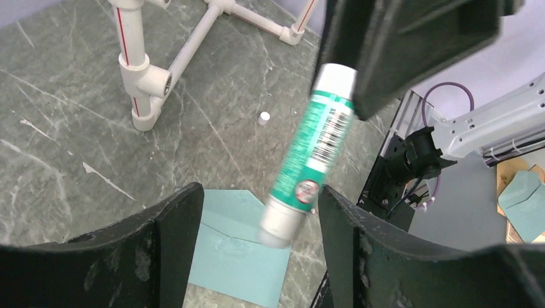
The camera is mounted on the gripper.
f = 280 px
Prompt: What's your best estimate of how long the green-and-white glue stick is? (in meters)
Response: 0.079 m

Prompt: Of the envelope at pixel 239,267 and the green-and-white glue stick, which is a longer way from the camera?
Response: the envelope

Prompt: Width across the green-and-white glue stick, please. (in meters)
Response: 0.019 m

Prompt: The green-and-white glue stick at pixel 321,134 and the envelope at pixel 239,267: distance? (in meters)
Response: 0.390 m

